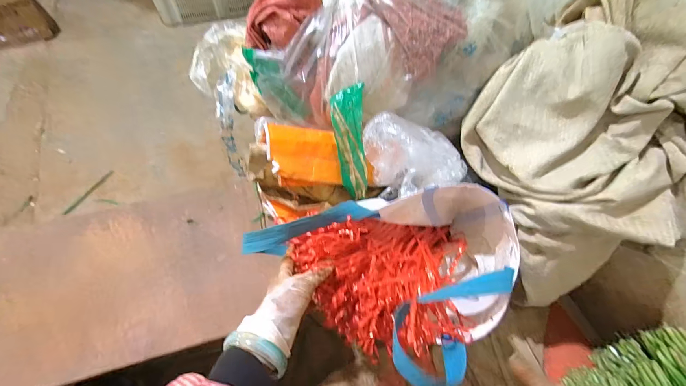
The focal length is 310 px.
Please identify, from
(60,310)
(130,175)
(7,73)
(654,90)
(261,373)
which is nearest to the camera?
(654,90)

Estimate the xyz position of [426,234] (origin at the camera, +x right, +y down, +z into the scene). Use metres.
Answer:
(0.129, 0.064, 0.473)

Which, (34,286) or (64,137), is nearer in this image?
(34,286)

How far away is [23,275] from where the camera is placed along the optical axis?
0.50m

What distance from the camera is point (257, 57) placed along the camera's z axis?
0.46m

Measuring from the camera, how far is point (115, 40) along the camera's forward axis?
54.41 inches

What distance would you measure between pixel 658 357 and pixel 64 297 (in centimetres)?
99.9

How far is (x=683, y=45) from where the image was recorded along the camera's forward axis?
0.41 metres

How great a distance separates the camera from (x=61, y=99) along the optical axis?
1.15m

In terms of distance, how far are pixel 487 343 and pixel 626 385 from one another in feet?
0.78

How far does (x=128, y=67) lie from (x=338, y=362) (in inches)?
55.20

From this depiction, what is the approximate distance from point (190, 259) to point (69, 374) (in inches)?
8.28

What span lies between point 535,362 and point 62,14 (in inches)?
90.22

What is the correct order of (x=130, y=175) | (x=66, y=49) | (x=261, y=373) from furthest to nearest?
1. (x=66, y=49)
2. (x=130, y=175)
3. (x=261, y=373)

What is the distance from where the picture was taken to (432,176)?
1.442 feet

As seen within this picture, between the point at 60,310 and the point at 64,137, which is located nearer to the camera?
the point at 60,310

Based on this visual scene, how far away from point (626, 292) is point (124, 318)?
0.94 meters

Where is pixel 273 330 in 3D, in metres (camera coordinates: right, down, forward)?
(-0.064, 0.127, 0.282)

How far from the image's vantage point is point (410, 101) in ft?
1.64

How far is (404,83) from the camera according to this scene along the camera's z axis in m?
0.47

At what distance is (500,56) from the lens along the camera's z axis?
477mm

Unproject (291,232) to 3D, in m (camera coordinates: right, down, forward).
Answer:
(-0.062, 0.048, 0.370)

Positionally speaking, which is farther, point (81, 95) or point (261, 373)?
point (81, 95)
